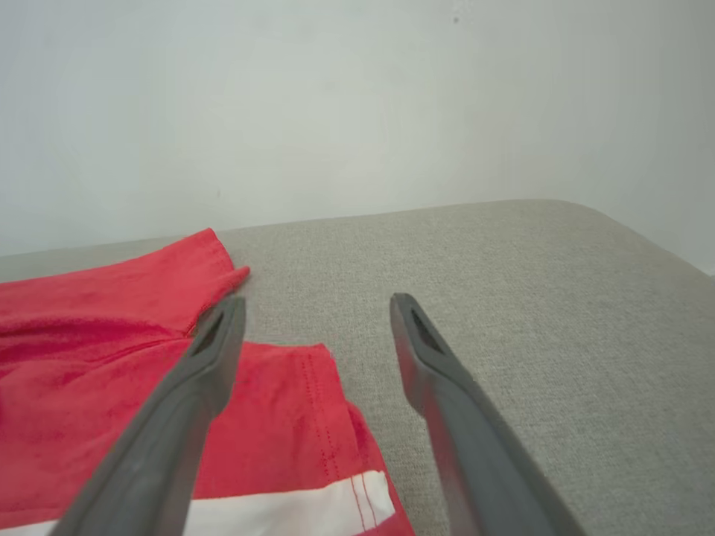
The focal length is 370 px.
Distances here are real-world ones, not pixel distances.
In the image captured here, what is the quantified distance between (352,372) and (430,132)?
482 mm

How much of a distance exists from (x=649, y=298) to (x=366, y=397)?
9.06 inches

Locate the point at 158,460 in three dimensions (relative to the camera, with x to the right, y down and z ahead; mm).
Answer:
(-35, 34, 58)

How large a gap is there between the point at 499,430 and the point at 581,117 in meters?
0.681

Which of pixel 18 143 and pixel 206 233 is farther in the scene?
pixel 18 143

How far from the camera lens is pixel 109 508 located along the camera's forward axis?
1.91 inches

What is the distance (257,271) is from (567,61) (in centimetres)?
55.6

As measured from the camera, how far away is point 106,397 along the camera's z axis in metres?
0.186

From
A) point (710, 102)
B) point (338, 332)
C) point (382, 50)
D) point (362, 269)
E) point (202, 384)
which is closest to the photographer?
point (202, 384)

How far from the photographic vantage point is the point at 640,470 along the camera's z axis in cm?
16.7

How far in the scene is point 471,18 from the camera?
0.534 meters

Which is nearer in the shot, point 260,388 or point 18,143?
point 260,388

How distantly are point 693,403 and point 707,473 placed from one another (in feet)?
0.142

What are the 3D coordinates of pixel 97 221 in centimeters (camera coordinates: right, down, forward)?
(-45.8, -8.4, 61.1)

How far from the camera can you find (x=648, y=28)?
1.813ft

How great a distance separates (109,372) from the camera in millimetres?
206

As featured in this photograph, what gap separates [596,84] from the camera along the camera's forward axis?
22.93 inches

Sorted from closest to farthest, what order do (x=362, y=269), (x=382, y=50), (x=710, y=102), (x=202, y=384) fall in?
1. (x=202, y=384)
2. (x=362, y=269)
3. (x=382, y=50)
4. (x=710, y=102)

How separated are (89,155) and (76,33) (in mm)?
170

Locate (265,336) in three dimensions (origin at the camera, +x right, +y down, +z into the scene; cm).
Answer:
(-6.5, 4.9, 25.1)

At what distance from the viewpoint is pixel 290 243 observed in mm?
385

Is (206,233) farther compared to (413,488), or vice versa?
(206,233)

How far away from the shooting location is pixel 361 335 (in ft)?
0.818
